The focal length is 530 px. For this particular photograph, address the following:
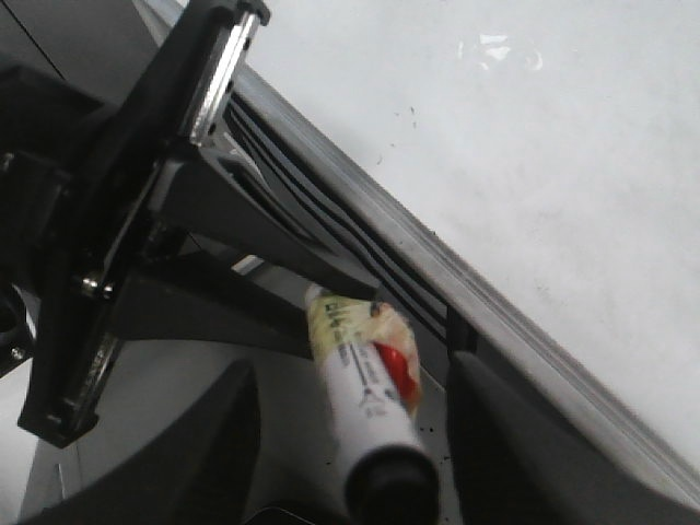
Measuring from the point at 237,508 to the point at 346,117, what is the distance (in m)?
0.233

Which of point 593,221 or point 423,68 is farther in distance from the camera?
point 423,68

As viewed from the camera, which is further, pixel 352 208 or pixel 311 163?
pixel 311 163

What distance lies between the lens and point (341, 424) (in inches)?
4.10

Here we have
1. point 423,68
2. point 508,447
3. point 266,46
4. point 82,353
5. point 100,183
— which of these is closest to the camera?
point 508,447

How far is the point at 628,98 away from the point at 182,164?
6.14 inches

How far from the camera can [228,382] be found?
9.9cm

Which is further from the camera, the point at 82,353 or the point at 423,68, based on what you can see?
the point at 423,68

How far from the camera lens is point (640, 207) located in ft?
0.635

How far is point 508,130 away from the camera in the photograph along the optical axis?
0.227 metres

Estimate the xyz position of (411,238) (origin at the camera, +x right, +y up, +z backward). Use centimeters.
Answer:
(2.9, 0.6, -26.6)

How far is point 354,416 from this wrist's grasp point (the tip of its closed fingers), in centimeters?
1.4

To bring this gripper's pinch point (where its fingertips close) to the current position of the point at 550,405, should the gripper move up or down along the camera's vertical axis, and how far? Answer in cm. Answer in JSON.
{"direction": "down", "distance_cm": 3.1}

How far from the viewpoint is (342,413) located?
107 mm

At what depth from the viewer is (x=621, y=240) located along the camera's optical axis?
19.9cm

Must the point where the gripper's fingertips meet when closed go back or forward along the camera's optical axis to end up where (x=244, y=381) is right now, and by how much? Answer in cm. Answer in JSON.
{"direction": "back", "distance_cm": 1.8}

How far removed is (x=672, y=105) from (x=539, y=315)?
3.58 inches

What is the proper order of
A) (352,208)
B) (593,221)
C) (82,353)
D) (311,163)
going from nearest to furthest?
(82,353), (593,221), (352,208), (311,163)

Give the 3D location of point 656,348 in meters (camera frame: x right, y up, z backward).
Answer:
(0.108, -0.035, -0.193)

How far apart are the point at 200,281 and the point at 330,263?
0.136 ft

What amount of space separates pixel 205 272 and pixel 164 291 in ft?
0.046

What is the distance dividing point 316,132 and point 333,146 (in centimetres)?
1.6

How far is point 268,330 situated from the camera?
0.160 m

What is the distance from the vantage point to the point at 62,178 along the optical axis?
0.495 ft

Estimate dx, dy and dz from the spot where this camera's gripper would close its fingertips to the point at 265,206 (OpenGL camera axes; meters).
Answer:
(-0.028, 0.046, -0.050)

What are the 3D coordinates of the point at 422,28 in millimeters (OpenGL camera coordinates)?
(32, 104, -253)

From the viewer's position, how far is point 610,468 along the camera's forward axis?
7.2 centimetres
